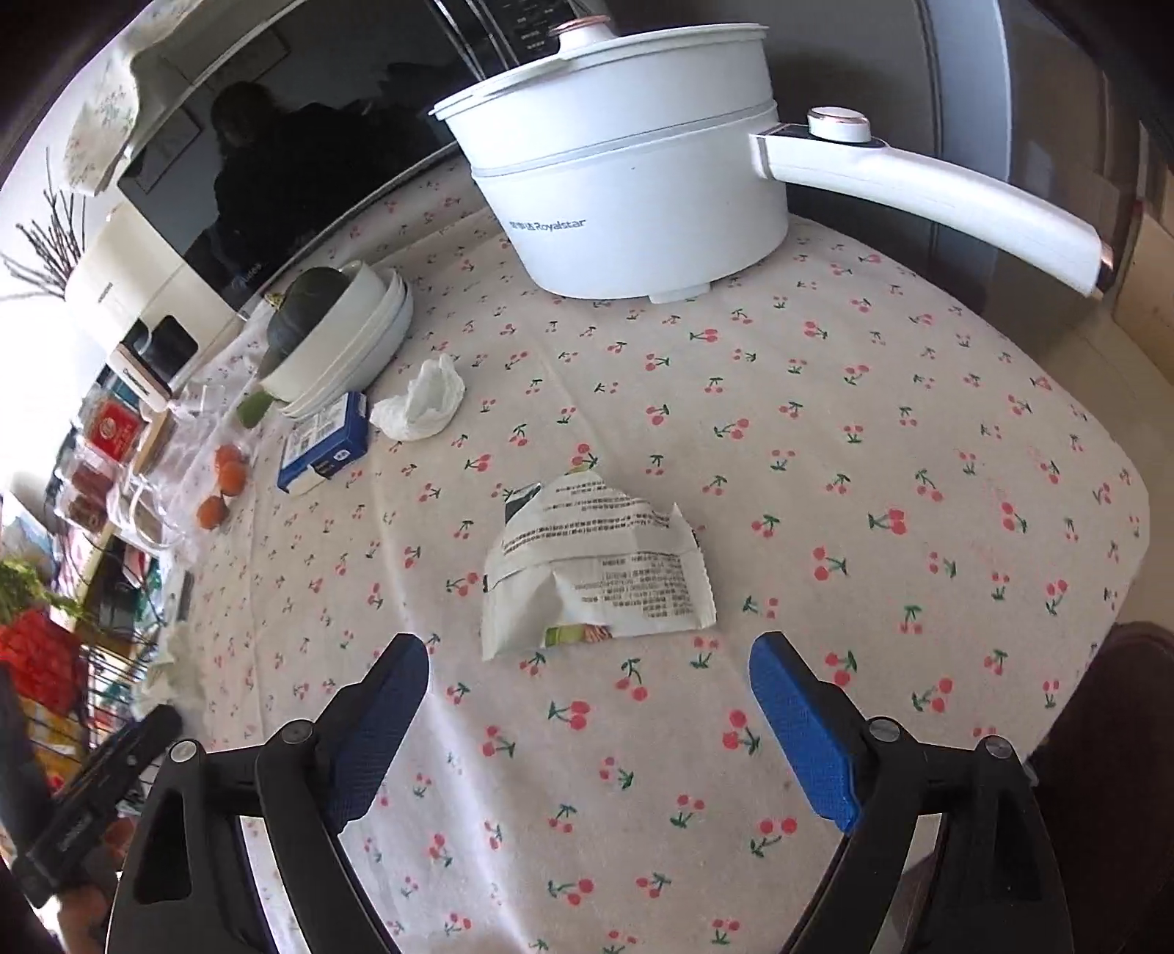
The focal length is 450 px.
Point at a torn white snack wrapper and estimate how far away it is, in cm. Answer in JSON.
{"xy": [594, 569], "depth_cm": 17.7}
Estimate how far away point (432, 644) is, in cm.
20.7
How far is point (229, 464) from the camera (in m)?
0.38
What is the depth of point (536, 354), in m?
0.29
